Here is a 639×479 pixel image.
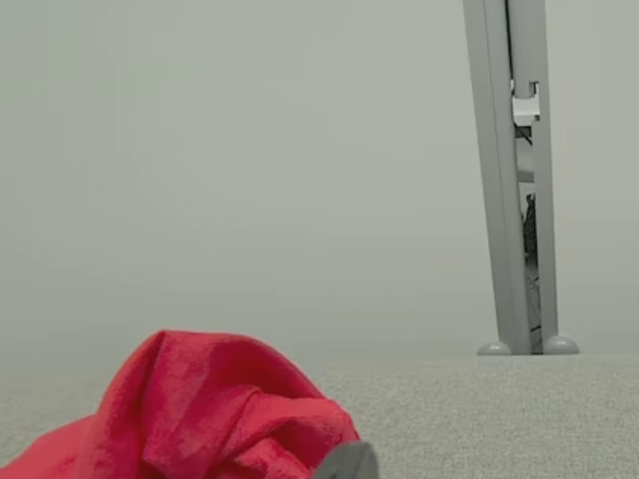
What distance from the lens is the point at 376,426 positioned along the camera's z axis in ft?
1.390

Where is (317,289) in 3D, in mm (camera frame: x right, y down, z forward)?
(-3, 54, 841)

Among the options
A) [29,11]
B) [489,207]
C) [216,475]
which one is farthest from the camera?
[29,11]

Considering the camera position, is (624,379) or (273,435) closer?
(273,435)

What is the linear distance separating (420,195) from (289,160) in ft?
0.432

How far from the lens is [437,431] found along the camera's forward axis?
0.407 m

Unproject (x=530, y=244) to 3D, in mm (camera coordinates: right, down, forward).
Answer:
(212, 1, 768)

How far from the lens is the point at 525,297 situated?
78.3 cm

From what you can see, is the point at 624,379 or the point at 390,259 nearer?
the point at 624,379

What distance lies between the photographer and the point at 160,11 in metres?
0.795

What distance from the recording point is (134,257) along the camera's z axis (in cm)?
89.6

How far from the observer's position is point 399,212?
0.784m

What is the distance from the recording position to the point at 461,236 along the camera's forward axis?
77.1 cm

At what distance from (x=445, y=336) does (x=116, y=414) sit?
60.0 centimetres

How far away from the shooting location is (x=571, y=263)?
2.470 ft

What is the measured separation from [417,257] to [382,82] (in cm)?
17.1

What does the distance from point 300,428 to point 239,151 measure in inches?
22.50

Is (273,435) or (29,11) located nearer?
(273,435)

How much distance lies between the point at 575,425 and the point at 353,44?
0.462 meters

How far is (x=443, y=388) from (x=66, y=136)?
0.549 metres

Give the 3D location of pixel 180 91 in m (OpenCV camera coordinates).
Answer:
(-0.125, -0.134, 0.814)

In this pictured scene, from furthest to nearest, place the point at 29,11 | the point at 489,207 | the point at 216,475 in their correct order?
the point at 29,11, the point at 489,207, the point at 216,475

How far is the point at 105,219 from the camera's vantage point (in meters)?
0.890
